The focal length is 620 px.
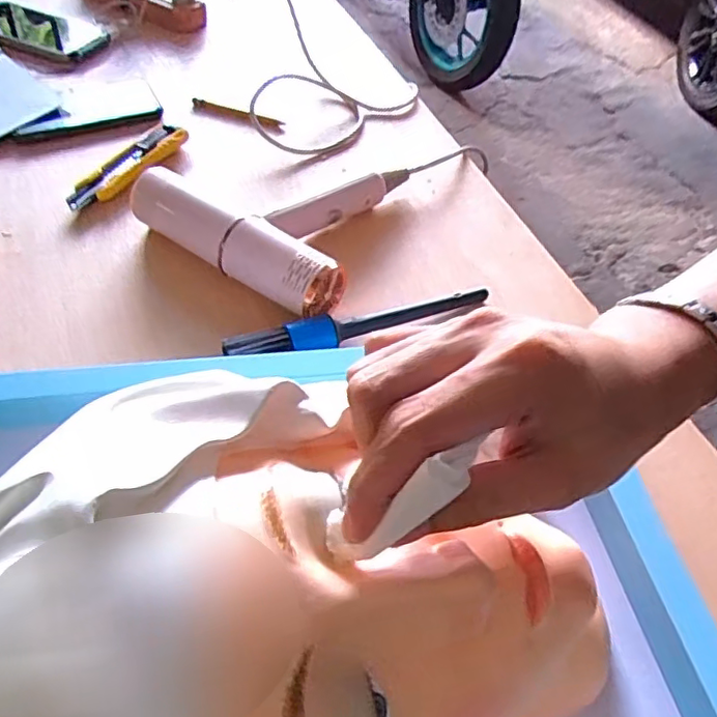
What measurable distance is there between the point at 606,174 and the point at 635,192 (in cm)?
11.9

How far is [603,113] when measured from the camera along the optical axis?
2.366 m

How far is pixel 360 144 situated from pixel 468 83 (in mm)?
1795

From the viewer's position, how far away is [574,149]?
218.2 cm

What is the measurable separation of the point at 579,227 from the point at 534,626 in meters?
1.835

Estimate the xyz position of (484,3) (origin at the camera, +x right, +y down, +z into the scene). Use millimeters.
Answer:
(428, -1225, 2240)

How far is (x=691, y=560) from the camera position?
0.392 meters

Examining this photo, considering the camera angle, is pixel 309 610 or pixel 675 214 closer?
pixel 309 610

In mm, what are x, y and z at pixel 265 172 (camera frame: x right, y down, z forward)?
(-91, -178, 597)

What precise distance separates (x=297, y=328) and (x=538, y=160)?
6.268 feet

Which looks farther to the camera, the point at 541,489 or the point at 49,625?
the point at 541,489

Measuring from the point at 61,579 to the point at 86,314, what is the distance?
1.065ft

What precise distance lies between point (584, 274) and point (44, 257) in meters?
1.561

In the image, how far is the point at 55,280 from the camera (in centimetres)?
48.1

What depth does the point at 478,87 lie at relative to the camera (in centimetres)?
225.3

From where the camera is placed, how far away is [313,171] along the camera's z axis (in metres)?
0.609

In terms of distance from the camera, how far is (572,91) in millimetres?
2459

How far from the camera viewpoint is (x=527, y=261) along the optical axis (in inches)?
21.47

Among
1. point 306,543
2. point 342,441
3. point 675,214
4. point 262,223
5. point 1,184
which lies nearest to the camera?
point 306,543

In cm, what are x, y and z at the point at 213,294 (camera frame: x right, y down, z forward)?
(-12.2, -5.3, 51.2)

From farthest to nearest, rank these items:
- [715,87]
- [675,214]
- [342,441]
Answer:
[715,87]
[675,214]
[342,441]

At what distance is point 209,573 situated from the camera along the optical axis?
0.655 ft

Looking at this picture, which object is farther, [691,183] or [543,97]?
[543,97]
